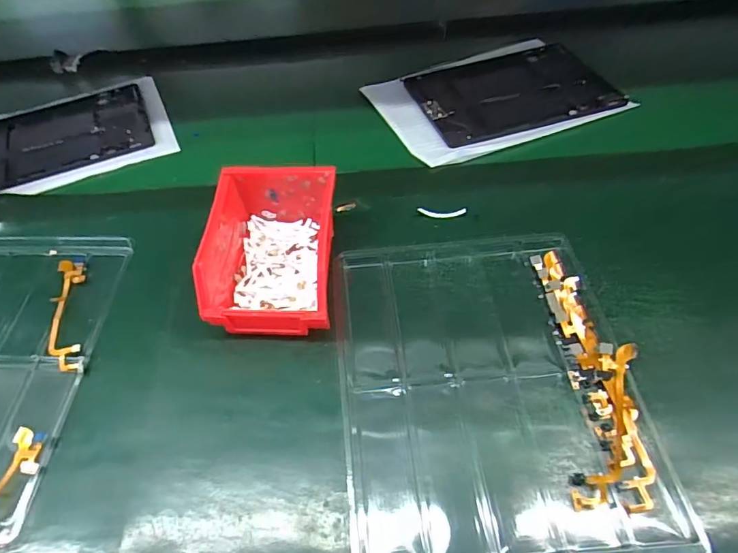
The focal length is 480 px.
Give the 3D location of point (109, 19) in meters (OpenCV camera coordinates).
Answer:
(-0.587, -0.581, 1.054)

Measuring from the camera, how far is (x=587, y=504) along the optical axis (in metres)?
0.332

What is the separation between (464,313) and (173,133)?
44.8 centimetres

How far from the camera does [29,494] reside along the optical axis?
0.337 metres

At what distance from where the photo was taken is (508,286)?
432 millimetres

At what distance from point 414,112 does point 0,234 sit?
50.1cm

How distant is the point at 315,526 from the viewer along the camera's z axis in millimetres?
326

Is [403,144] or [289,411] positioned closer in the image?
[289,411]

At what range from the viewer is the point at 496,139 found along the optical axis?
1.899ft

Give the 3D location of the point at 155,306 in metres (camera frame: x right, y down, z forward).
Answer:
(-0.199, 0.028, 0.437)

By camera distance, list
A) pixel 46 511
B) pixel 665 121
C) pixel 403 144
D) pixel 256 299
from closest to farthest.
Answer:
pixel 46 511
pixel 256 299
pixel 403 144
pixel 665 121

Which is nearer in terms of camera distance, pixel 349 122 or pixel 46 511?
pixel 46 511

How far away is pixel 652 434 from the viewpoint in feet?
1.166

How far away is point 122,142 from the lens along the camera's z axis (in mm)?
602

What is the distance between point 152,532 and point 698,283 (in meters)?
0.850

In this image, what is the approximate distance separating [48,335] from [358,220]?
30.8cm

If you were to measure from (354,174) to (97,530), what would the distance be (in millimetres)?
414

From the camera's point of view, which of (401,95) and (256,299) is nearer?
(256,299)

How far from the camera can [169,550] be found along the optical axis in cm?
31.8

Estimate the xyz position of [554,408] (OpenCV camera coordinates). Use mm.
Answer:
(139, 100, 372)

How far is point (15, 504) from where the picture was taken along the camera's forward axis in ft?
1.090

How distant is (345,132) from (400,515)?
0.436 meters

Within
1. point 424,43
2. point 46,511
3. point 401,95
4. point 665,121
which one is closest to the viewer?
point 46,511
